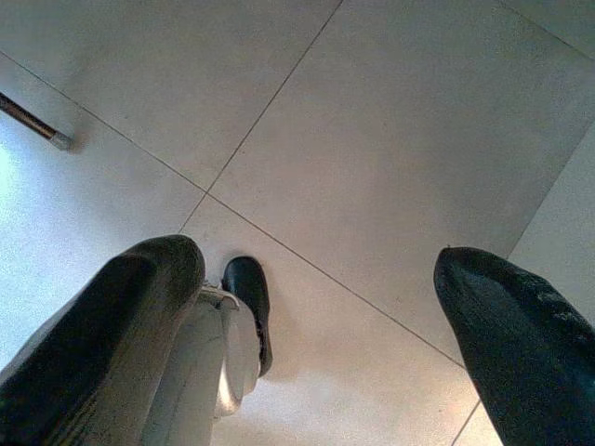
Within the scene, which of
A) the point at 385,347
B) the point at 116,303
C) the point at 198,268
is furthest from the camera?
the point at 385,347

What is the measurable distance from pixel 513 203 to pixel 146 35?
2.290 ft

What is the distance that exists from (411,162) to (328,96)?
0.18 meters

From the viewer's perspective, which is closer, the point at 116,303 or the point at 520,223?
the point at 116,303

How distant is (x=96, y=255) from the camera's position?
640 millimetres

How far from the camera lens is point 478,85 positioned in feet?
2.14

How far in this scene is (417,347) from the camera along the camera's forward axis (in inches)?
25.25

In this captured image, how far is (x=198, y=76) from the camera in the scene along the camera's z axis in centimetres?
64.6

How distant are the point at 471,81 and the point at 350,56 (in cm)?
21.7

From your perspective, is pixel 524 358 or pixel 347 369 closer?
pixel 524 358

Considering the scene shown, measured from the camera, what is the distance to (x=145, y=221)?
0.64m

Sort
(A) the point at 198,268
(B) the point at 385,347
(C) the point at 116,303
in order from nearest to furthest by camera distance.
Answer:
(C) the point at 116,303 < (A) the point at 198,268 < (B) the point at 385,347

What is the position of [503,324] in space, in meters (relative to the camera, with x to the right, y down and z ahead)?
(0.040, 0.021, 0.073)

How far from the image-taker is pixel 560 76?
65.6 centimetres

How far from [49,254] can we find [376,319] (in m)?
0.57

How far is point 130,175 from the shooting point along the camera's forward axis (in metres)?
0.64

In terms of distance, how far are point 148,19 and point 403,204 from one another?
543mm

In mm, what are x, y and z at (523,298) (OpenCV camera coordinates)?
(41, 15, 69)

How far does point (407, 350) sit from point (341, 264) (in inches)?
7.31

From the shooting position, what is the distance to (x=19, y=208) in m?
0.65

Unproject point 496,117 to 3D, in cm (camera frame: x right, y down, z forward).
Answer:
(34.7, -17.6, 65.4)

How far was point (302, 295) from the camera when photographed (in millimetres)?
643

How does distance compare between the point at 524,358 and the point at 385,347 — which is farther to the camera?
the point at 385,347
